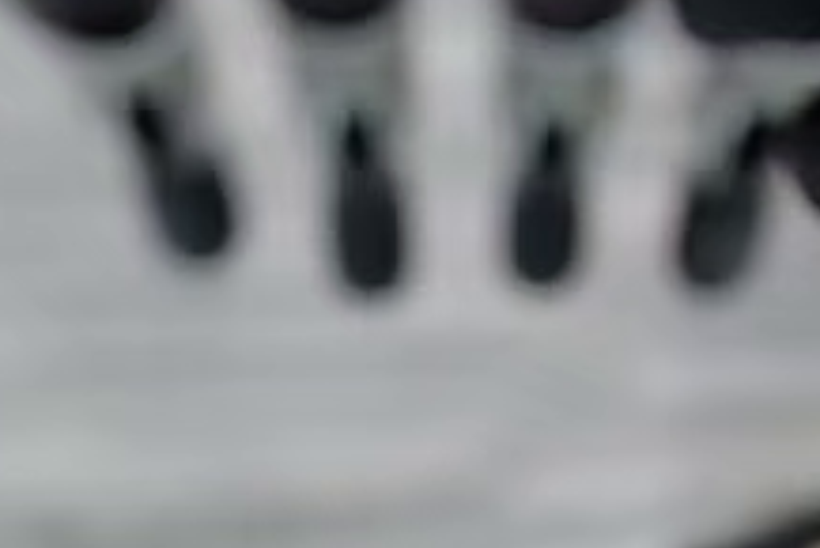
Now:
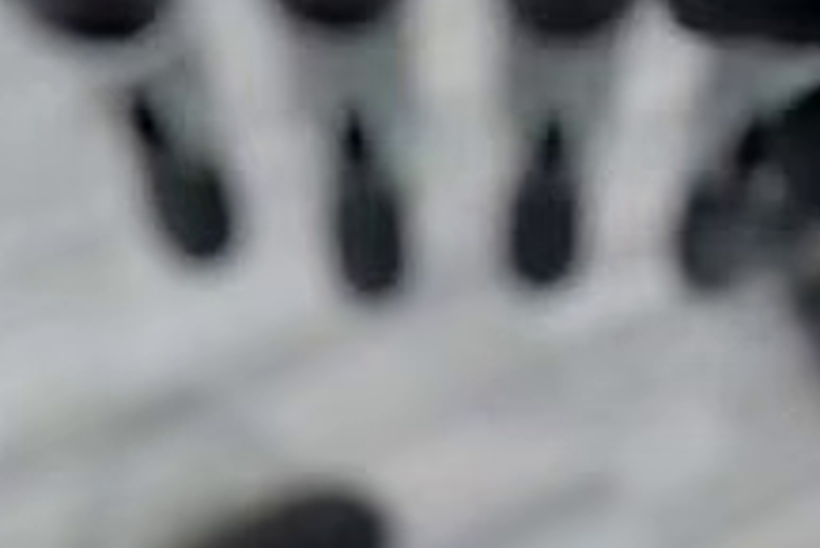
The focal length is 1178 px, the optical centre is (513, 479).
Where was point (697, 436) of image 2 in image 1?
out of view
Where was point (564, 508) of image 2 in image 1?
out of view
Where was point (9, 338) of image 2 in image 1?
[31, 430]
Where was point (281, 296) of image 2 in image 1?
[297, 466]
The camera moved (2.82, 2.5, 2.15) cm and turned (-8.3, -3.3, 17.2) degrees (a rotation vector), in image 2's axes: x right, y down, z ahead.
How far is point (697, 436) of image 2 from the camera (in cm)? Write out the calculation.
In image 1: out of view, so can't triangulate
Estimated depth ≈ 62.1 cm
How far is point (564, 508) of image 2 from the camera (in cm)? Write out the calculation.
In image 1: out of view, so can't triangulate
Estimated depth ≈ 59.4 cm
